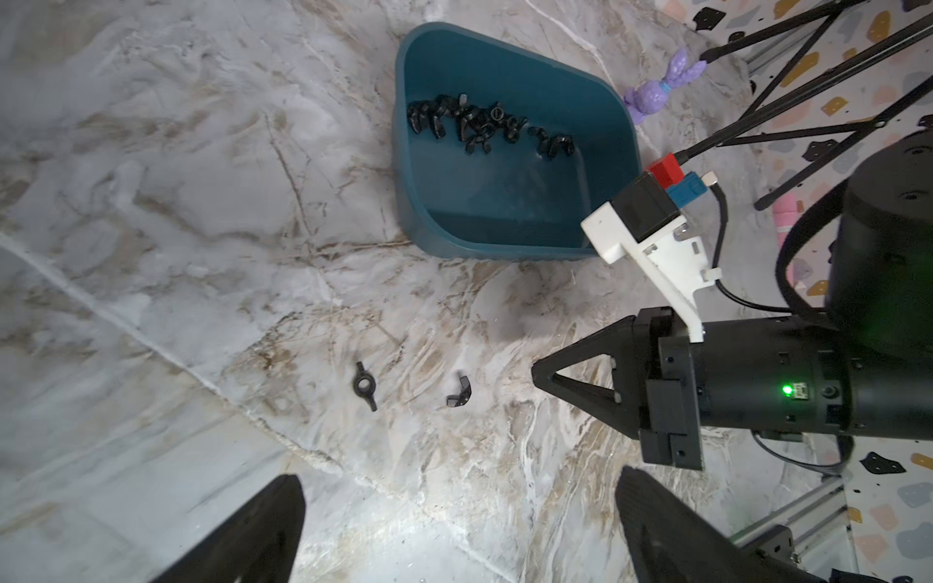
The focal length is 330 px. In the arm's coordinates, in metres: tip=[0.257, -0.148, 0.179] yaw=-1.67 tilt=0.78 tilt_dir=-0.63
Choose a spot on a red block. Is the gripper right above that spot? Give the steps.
Red block: pixel (665, 168)
Going straight down, the gripper lands at: (359, 416)
Offset right in the picture ≈ 0.345 m
Offset up in the picture ≈ 0.257 m
Picture right, in the arm's axes = (cos(yaw), sin(yaw)) = (cos(-1.67), sin(-1.67)) = (-0.099, -0.995)
Picture up, in the arm's axes = (-sin(yaw), cos(yaw)) = (0.995, -0.099)
Move = offset right × picture right + offset up × picture up = 0.345 × (-0.099, -0.995) + 0.257 × (0.995, -0.099) = (0.222, -0.369) m
New position = tip + move = (0.257, -0.148) + (0.222, -0.369) = (0.479, -0.517) m
Distance to move = √(0.222² + (-0.369)²) = 0.431 m
Lined up (within 0.02 m)? 0.431 ≥ 0.02, so no
